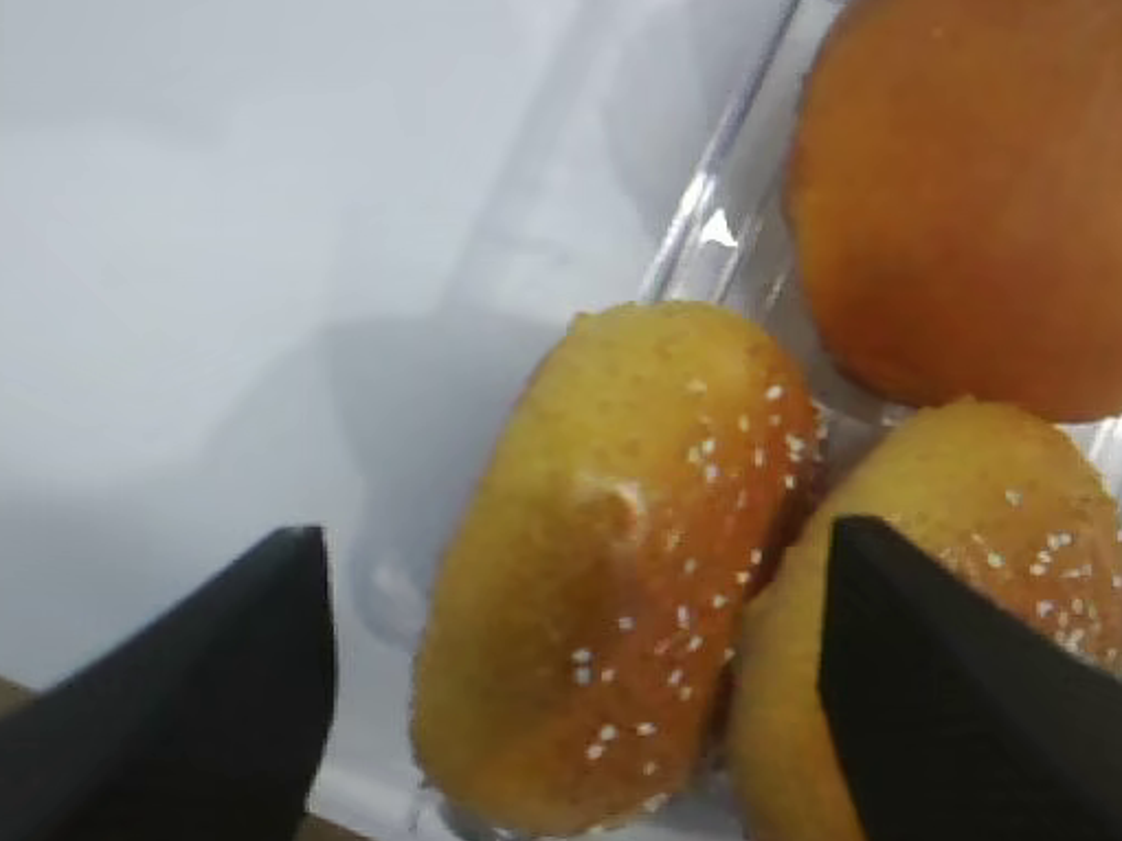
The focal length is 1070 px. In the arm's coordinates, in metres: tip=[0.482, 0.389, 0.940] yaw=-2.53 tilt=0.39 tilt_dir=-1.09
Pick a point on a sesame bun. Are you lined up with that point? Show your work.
Sesame bun: pixel (611, 565)
Going straight down, the gripper lands at: (563, 592)
Offset right in the picture ≈ 0.006 m
Offset up in the picture ≈ 0.004 m
Picture right, in the arm's axes = (cos(yaw), sin(yaw)) = (cos(-2.53), sin(-2.53)) = (-0.819, -0.574)
Picture up, in the arm's axes = (-sin(yaw), cos(yaw)) = (0.574, -0.819)
Move = offset right * picture right + offset up * picture up = 0.006 * (-0.819, -0.574) + 0.004 * (0.574, -0.819) = (-0.003, -0.007) m
Target = tip + move = (0.482, 0.389) + (-0.003, -0.007) = (0.479, 0.382) m
Distance to move = sqrt((-0.003)^2 + (-0.007)^2) = 0.008 m
Lined up (within 0.02 m)? 0.008 < 0.02, so yes
